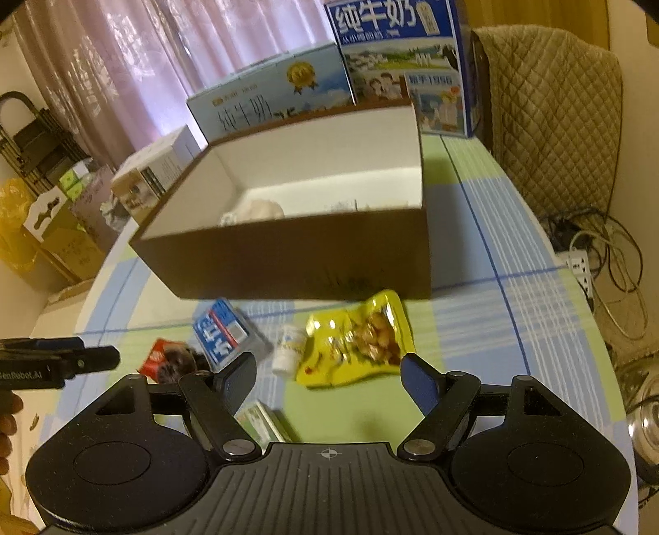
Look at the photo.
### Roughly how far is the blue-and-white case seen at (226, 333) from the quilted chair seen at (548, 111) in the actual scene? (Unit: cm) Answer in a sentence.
It's about 71.2 centimetres.

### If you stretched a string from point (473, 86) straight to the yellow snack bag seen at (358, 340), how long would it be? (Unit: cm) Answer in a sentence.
It comes to 47.0 centimetres.

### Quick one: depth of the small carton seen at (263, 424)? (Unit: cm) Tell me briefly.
Close to 23.0 centimetres.

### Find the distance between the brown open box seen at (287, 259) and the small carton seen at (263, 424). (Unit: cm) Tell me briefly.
Somewhere around 15.0 centimetres.

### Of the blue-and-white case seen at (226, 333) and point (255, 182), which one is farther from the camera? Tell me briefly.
Point (255, 182), by depth.

